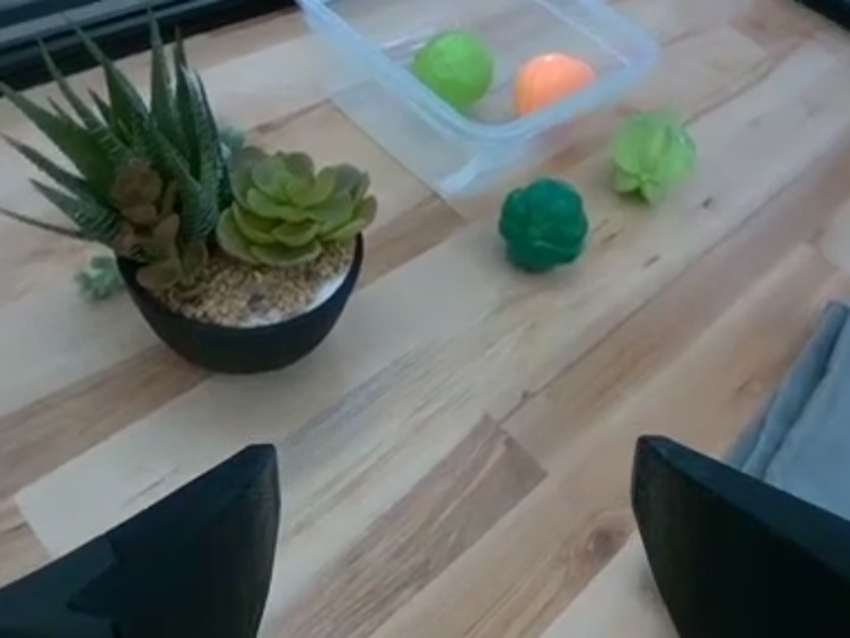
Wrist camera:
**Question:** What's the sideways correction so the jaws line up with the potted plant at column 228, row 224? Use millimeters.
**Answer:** 73 mm to the left

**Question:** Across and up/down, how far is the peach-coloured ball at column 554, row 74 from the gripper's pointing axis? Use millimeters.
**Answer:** 89 mm to the right / 61 mm up

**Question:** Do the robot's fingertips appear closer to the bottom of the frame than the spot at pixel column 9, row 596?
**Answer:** No

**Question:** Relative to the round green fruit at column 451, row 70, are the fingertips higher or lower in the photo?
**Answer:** Lower

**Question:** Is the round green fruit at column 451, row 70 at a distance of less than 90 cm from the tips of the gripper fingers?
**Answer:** Yes

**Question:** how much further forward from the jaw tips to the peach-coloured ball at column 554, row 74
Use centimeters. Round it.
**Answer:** 37 cm

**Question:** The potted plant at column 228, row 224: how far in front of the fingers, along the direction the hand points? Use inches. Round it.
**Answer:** 7 in

